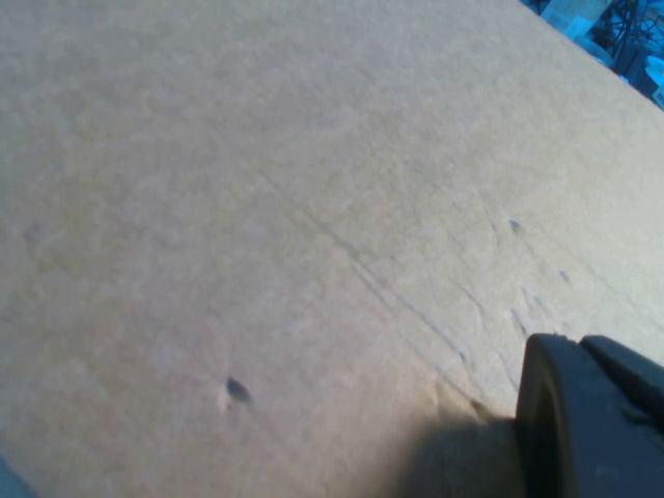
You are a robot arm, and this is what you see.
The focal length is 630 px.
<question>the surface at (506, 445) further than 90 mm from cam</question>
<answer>yes</answer>
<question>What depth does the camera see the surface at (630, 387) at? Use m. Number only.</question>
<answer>0.10</answer>
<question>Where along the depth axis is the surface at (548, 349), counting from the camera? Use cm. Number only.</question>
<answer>11</answer>
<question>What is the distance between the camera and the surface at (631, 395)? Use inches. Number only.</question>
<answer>4</answer>
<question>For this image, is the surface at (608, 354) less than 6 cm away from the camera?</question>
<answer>no</answer>
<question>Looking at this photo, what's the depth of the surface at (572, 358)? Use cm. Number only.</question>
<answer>11</answer>
